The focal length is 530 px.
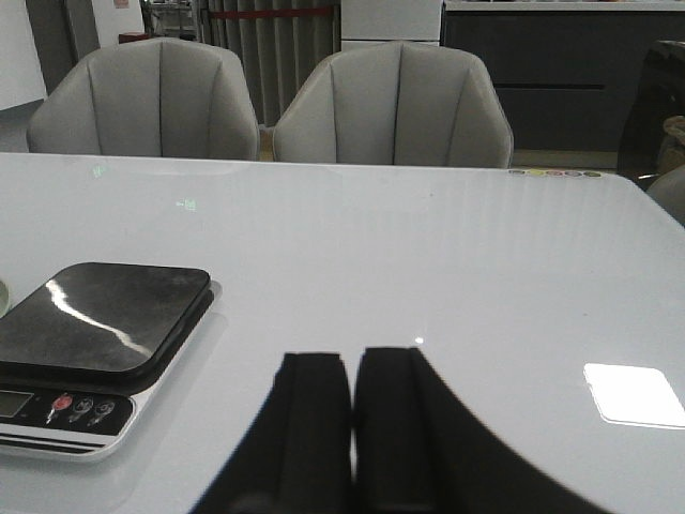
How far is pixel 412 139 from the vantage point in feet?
3.748

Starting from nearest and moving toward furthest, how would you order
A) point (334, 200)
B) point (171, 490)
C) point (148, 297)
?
1. point (171, 490)
2. point (148, 297)
3. point (334, 200)

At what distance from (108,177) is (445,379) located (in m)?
0.650

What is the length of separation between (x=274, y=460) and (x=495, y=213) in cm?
64.9

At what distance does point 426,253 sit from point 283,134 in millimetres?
601

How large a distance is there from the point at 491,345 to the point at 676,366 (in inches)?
5.44

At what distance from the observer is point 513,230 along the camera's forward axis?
25.17 inches

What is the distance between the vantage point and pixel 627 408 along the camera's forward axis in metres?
0.371

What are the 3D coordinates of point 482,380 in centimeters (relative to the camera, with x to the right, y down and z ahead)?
(10.7, 10.2, 39.7)

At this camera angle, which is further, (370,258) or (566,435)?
(370,258)

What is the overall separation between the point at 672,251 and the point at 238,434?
51.1 cm

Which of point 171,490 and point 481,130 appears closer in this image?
point 171,490

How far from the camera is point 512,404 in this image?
37.4 cm

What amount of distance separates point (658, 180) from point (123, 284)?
0.722 m

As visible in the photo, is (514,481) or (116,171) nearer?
(514,481)

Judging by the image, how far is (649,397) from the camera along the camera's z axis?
14.95 inches

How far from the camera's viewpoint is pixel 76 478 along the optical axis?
31.7cm

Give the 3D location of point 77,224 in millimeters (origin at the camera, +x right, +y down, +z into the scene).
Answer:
(-327, -25, 663)

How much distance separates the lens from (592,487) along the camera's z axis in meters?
0.312

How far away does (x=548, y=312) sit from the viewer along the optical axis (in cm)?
48.0

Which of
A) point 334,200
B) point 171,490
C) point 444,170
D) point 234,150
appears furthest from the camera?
point 234,150

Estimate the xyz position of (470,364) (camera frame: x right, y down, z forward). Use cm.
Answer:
(10.2, 9.4, 41.3)

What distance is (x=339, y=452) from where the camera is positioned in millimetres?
82
